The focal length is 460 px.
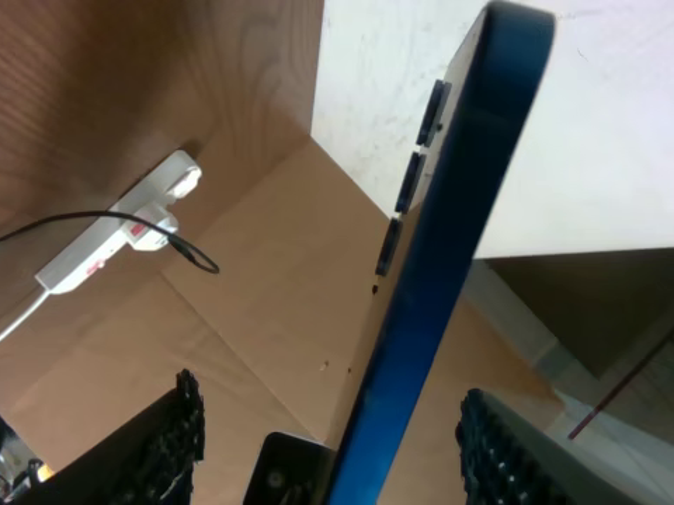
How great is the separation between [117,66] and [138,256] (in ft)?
1.477

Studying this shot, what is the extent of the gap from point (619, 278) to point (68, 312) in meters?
1.041

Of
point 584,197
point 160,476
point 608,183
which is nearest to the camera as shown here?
point 160,476

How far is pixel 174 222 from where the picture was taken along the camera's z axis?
1.657 feet

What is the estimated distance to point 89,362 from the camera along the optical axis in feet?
2.944

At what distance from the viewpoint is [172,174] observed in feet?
1.586

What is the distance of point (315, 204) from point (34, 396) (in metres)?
0.670

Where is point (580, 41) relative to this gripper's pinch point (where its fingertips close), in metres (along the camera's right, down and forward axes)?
(0.138, -0.152, 0.159)

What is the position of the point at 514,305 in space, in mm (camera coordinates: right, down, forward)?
(374, 111, 961)

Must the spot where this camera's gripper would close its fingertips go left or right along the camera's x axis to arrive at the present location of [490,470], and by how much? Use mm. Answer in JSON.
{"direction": "right", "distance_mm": 28}

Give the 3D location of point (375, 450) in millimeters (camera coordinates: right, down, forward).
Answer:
(5, 28, 65)

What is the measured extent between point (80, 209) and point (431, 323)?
17.93 inches

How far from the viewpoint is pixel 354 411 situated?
64mm

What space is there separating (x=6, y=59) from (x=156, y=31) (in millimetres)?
99

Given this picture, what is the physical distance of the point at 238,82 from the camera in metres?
0.465

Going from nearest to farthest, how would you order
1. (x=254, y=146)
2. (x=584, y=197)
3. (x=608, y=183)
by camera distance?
(x=608, y=183) < (x=584, y=197) < (x=254, y=146)

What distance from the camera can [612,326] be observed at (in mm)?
964

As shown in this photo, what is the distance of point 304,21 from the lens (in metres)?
0.466

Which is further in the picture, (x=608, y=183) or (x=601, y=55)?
(x=608, y=183)

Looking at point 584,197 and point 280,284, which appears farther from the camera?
point 280,284

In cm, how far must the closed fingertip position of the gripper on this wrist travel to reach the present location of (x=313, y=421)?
87.2

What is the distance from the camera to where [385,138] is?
62.1 centimetres

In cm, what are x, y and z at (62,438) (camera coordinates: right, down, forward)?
(-53.9, 36.5, 88.1)

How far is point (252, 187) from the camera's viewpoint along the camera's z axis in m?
0.919

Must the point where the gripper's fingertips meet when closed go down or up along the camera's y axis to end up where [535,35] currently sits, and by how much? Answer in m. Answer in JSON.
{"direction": "up", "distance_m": 0.057}

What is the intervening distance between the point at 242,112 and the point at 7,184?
11.14 inches

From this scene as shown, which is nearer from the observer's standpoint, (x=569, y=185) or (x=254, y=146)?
(x=569, y=185)
